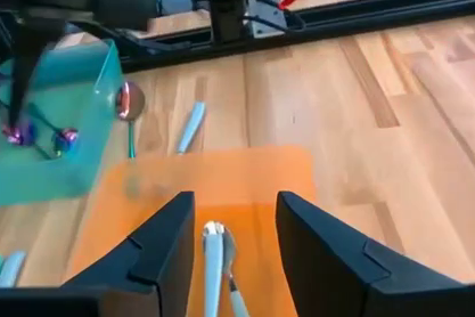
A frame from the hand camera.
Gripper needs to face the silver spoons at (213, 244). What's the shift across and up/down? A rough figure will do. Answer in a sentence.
Move 1 cm left and 14 cm down to align with the silver spoons at (213, 244).
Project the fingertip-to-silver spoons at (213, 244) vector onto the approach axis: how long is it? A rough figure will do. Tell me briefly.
About 18 cm along the axis.
